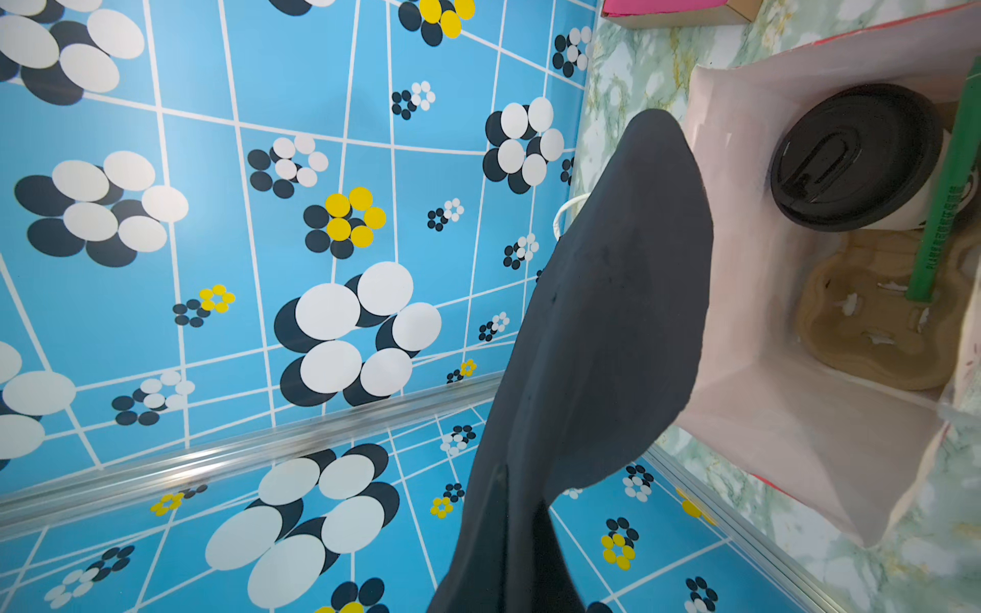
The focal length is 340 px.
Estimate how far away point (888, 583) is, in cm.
33.5
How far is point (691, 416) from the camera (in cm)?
24.2
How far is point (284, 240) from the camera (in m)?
0.470
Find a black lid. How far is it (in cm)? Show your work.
Location: (855, 156)
Edge pixels: (820, 102), (893, 211)
Span in pixels = √((893 - 820)² + (211 - 102)²) = 131 px
Physical span ≈ 8.0 cm
Distance = focal length × physical span / span in pixels = 340 × 8.0 / 131 = 20.8 cm
